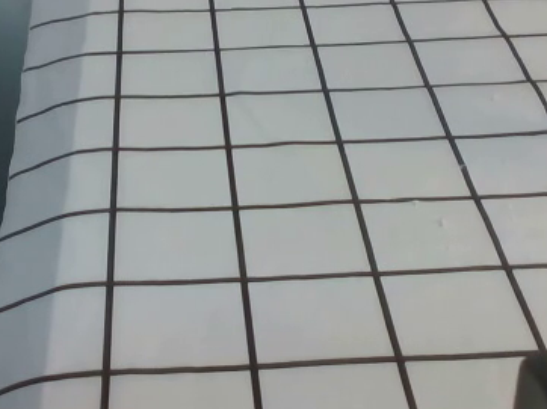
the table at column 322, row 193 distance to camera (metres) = 0.393
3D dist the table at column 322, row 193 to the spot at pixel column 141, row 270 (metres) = 0.087
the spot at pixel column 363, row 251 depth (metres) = 0.366
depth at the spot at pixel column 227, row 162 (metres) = 0.408
